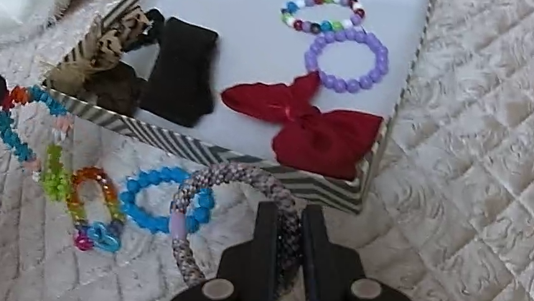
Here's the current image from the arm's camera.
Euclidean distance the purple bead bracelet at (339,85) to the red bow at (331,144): 70 mm
